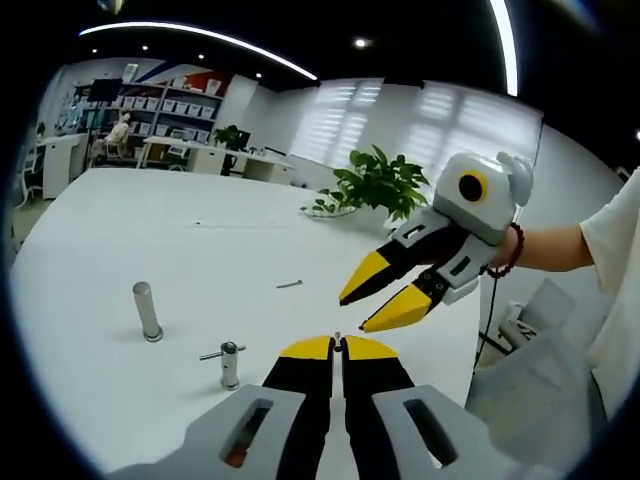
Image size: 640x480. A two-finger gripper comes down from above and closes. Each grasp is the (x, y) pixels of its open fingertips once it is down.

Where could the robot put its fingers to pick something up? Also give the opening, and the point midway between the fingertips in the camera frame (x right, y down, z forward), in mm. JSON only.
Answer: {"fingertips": [[194, 383], [251, 354]], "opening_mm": 62, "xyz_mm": [-92, 104, 135]}

